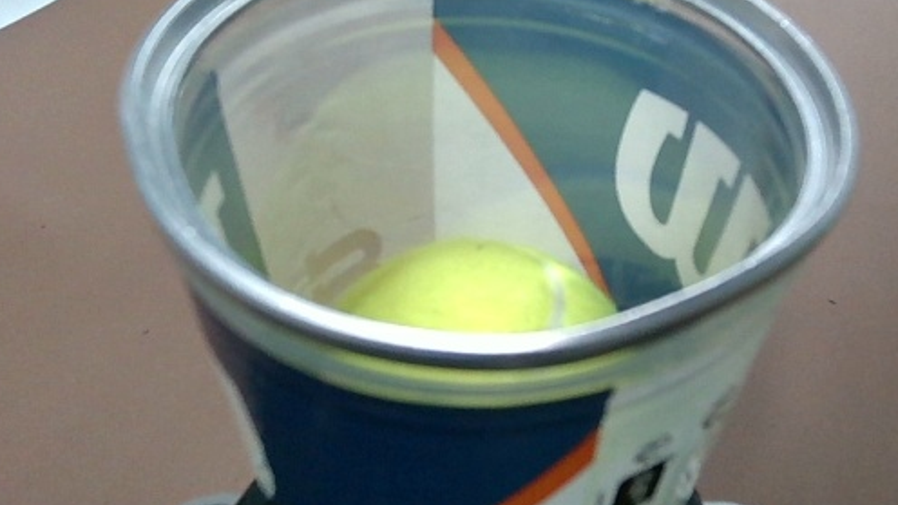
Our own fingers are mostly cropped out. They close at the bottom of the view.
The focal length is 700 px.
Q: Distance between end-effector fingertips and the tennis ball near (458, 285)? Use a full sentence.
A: From the end effector fingertips to the tennis ball near (458, 285) it is 0.048 metres.
